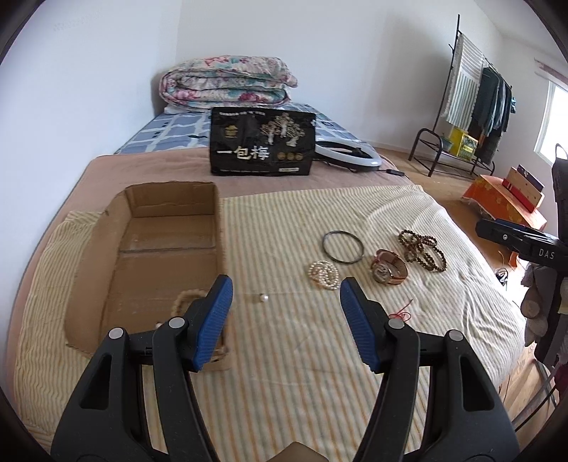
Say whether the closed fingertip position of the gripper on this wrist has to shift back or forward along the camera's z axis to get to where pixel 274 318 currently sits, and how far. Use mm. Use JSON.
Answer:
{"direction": "forward", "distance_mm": 102}

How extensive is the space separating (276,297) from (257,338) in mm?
58

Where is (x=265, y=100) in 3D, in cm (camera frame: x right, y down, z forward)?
(-10.5, -68.2, 106.3)

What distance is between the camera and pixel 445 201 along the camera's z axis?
1310 millimetres

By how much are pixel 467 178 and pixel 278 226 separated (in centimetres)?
281.0

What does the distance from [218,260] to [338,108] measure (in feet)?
5.852

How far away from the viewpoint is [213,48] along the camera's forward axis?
1102 mm

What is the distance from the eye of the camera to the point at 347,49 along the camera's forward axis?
127.2cm

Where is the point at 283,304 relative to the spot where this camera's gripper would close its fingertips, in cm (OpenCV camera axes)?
(-0.1, 6.0, 11.9)

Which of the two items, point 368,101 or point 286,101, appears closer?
point 286,101

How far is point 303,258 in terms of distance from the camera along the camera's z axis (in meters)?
0.310

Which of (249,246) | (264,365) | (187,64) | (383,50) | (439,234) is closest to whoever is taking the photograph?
(264,365)

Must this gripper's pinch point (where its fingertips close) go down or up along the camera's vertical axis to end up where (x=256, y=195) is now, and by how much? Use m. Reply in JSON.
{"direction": "up", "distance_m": 0.088}

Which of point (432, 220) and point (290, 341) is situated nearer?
point (290, 341)

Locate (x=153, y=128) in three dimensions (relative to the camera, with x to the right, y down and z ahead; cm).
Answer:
(-57.4, -41.7, 76.7)

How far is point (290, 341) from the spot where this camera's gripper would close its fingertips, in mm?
125

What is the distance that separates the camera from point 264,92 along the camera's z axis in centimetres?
104.6

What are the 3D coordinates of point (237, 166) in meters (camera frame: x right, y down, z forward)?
(-0.103, -0.126, 0.459)

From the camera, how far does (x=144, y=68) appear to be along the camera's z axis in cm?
66.0

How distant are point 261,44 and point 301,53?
305 millimetres

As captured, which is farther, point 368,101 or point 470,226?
point 368,101

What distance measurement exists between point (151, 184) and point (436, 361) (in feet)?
1.222

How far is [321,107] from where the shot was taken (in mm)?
1591

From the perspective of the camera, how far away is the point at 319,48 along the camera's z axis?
1245 millimetres

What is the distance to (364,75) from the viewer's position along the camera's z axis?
144.3 centimetres

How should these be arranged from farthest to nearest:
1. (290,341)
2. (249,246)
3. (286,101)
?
(286,101) → (249,246) → (290,341)

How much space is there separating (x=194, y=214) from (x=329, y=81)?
1655 mm
